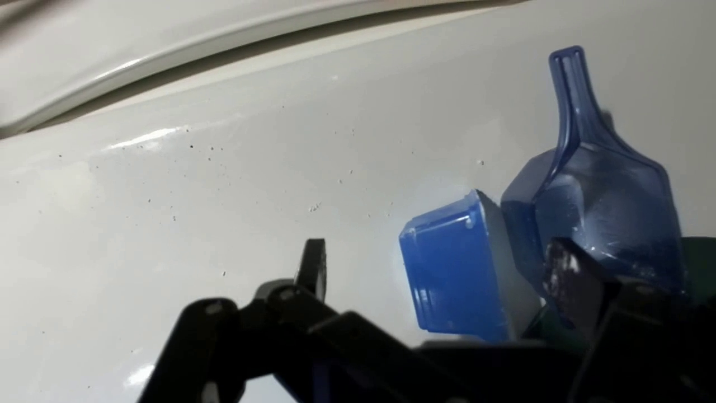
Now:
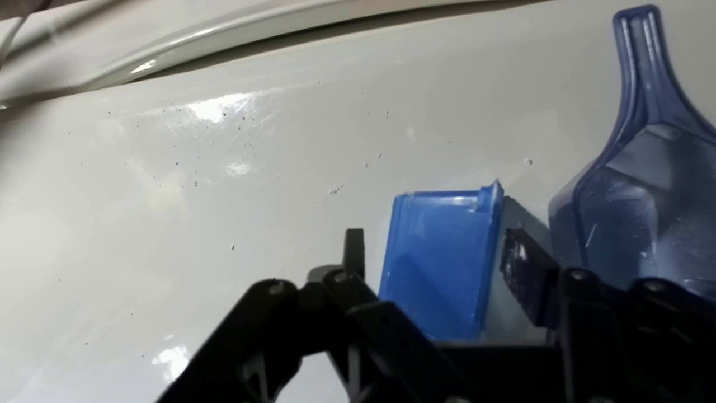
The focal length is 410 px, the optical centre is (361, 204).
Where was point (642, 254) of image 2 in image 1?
[574, 228]
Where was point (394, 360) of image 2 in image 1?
on the gripper
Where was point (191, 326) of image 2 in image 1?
hidden
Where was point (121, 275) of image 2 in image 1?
[109, 315]
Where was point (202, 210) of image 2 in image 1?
[184, 242]
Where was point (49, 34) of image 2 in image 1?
out of view
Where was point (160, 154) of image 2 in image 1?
[127, 191]
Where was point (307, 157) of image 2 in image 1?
[282, 179]
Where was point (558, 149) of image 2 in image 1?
[504, 149]
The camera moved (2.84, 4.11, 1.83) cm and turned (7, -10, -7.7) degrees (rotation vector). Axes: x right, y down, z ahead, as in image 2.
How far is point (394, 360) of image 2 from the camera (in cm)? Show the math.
In image 1: it moves with the camera, so can't triangulate
Estimated depth ≈ 8.3 cm
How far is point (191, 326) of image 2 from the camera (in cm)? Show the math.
In image 1: hidden, so can't triangulate
Estimated depth ≈ 25.5 cm
